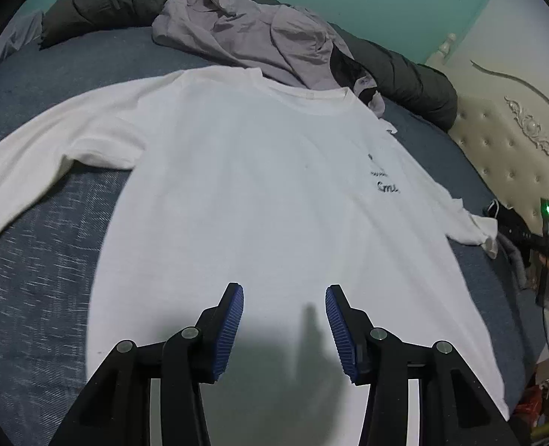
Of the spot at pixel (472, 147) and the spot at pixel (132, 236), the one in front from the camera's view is the spot at pixel (132, 236).
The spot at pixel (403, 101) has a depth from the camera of 29.2 inches.
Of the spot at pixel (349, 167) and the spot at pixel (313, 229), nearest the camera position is the spot at pixel (313, 229).
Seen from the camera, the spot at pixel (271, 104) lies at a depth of 12.4 inches.
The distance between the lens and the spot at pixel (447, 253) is 11.0 inches.
